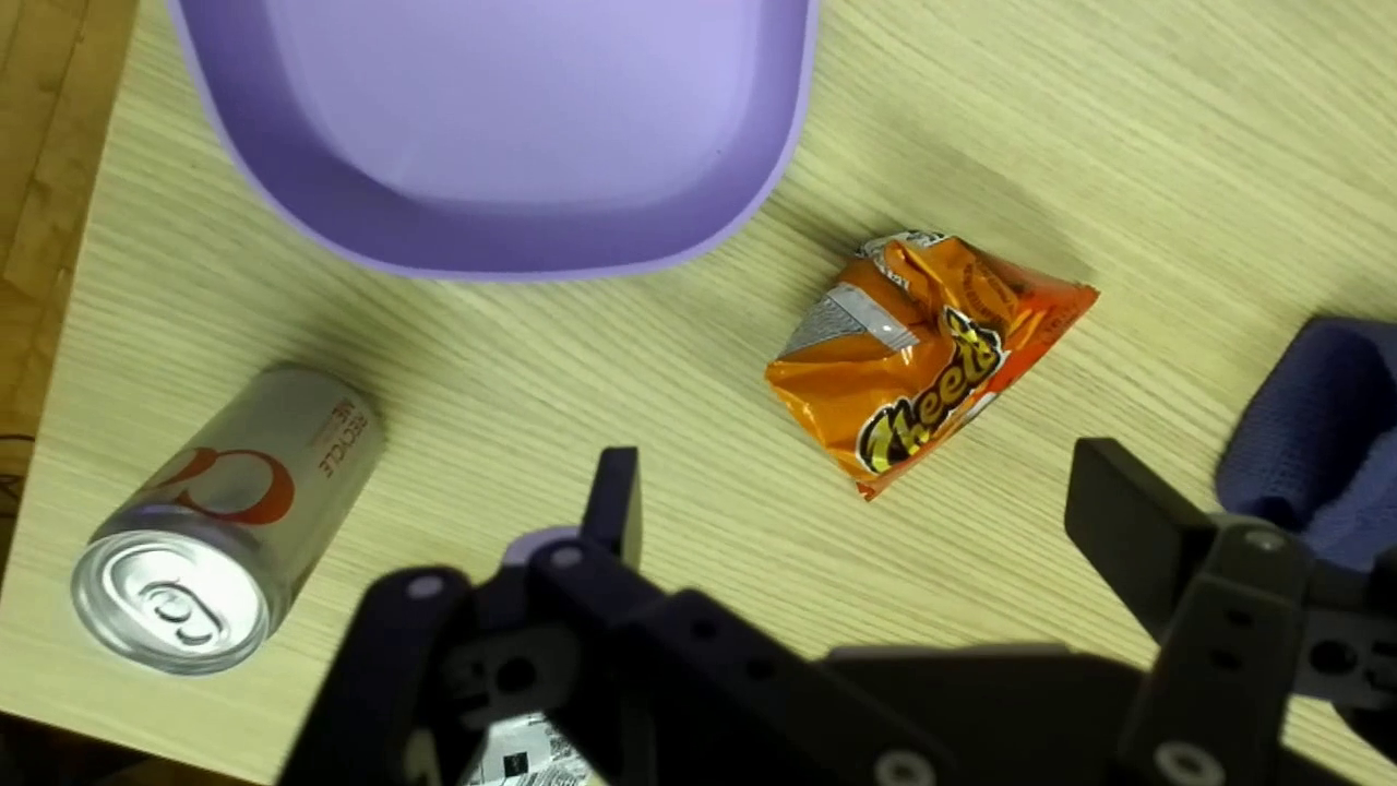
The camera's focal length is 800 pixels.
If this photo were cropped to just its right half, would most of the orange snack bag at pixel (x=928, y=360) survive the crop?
yes
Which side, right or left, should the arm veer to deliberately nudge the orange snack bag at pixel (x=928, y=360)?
right
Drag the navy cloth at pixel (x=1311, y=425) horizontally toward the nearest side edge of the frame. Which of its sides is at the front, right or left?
right
